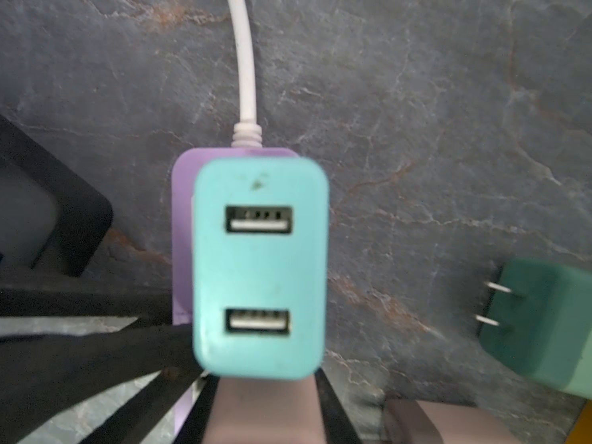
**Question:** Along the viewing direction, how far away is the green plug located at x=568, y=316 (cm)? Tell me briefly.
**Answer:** Roughly 9.3 cm.

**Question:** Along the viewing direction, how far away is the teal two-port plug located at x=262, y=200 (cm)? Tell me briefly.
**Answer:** Roughly 4.9 cm.

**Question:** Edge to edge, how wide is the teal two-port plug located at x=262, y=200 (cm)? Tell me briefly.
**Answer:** 2.5 cm, roughly.

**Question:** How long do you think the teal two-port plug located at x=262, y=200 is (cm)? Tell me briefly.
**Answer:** My estimate is 3.9 cm.

